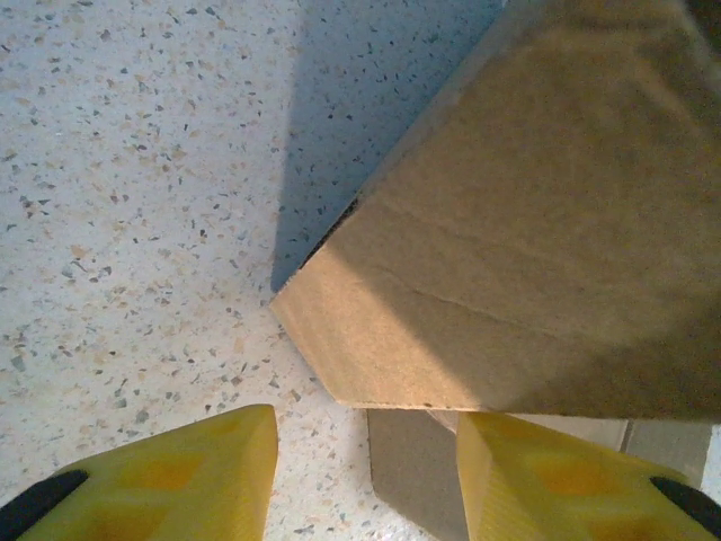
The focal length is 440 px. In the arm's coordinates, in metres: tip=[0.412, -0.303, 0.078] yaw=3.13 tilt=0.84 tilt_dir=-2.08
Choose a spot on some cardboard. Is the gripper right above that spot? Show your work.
Cardboard: pixel (414, 473)
Going straight down, the gripper lands at: (281, 410)
Gap right in the picture ~ 0.044 m
Gap up in the picture ~ -0.021 m
Picture right, in the arm's axes = (cos(yaw), sin(yaw)) = (cos(3.13), sin(3.13)) = (-1.000, 0.012)
Picture up, in the arm's axes = (-sin(yaw), cos(yaw)) = (-0.012, -1.000)
Move = gap right * picture right + gap up * picture up = 0.044 * (-1.000, 0.012) + (-0.021) * (-0.012, -1.000) = (-0.044, 0.022) m
Goal = tip + move = (0.412, -0.303) + (-0.044, 0.022) = (0.368, -0.281) m
Length of the move = sqrt((-0.044)**2 + 0.022**2) = 0.049 m
Lined up (within 0.02 m)? 0.049 >= 0.02, so no
